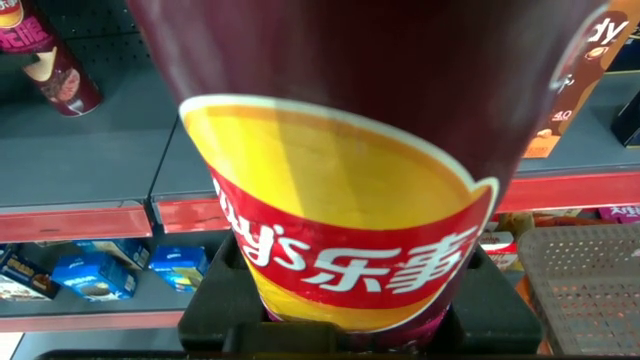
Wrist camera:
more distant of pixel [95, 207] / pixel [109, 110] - pixel [109, 110]
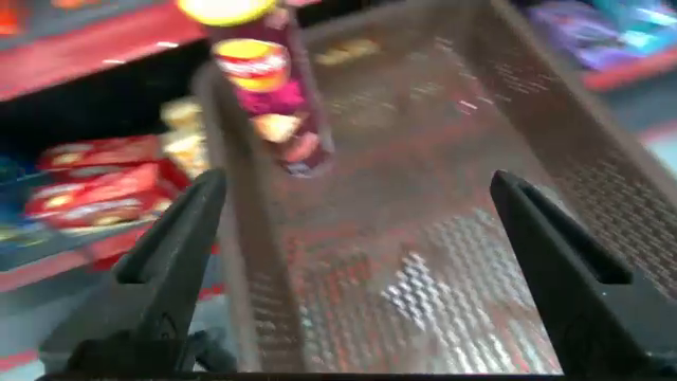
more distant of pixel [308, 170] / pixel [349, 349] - pixel [308, 170]
